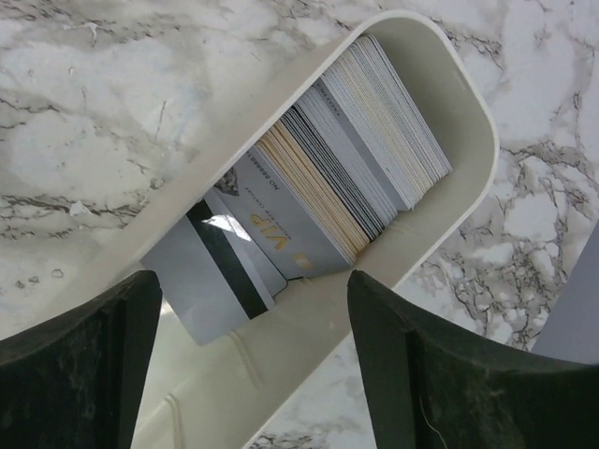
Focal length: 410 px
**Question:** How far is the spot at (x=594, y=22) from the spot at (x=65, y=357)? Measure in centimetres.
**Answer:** 39.6 cm

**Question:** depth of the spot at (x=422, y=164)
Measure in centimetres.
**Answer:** 21.4 cm

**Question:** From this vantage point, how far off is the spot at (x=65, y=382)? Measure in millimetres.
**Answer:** 76 mm

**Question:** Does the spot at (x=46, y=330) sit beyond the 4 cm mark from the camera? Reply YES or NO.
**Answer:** YES

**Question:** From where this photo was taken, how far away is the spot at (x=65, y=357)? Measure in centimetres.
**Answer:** 7.7 cm

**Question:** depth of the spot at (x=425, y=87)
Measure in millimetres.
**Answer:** 206 mm

